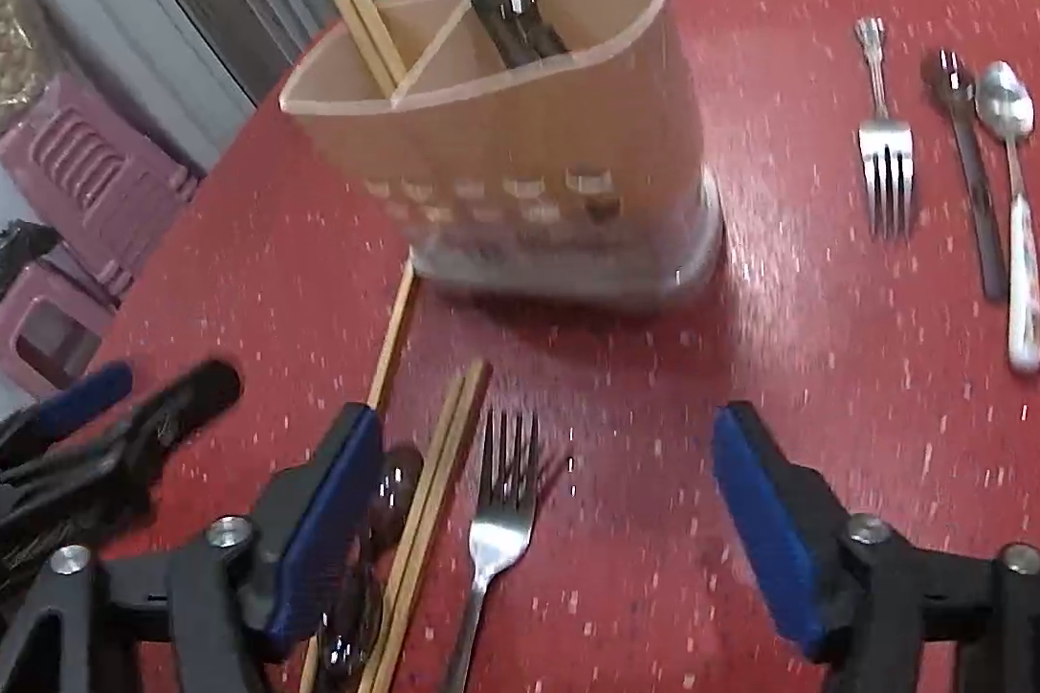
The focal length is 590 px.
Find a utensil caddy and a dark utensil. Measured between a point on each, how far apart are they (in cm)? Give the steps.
Utensil caddy: at (558, 177), depth ≈ 20.2 cm
Dark utensil: at (945, 78), depth ≈ 26.3 cm
Gap in the image plane ≈ 23.3 cm
Depth gap = 26.3 - 20.2 = 6.1 cm
Straight-line distance = √(gap in the image plane² + depth gap²) = √(23.3² + 6.1²) = 24.1 cm
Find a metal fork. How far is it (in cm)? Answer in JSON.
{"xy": [510, 467], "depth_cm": 23.4}
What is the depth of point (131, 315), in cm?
43.6
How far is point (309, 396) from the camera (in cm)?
29.9
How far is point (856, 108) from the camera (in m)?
0.288
